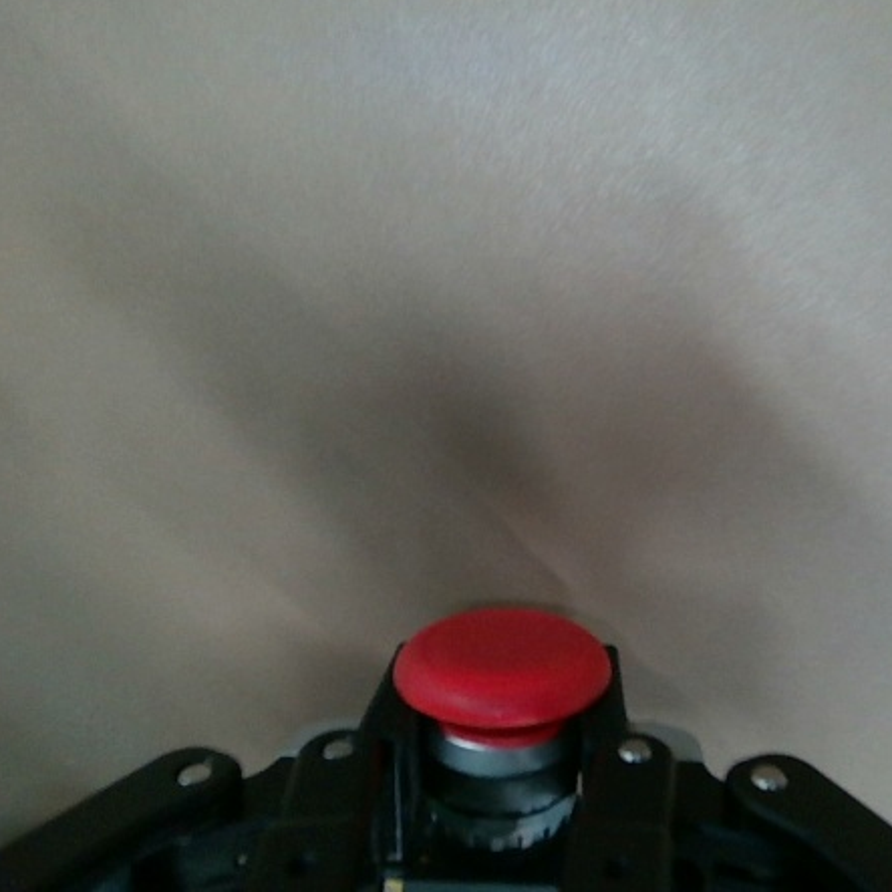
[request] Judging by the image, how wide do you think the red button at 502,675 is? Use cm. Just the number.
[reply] 3.8
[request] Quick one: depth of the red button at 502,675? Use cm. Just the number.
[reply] 13.0
